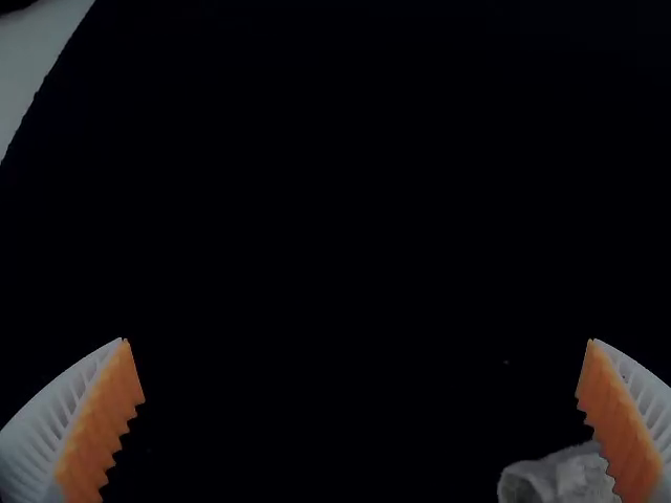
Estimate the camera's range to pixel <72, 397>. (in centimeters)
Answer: The camera is 9.7 centimeters from pixel <72, 397>.
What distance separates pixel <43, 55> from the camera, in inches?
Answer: Close to 16.7 inches.
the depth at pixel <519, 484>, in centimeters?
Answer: Close to 23.1 centimeters.
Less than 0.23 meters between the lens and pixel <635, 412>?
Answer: Yes
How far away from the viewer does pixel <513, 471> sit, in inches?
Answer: Estimated at 9.2 inches.
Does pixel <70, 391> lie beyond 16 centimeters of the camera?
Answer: No
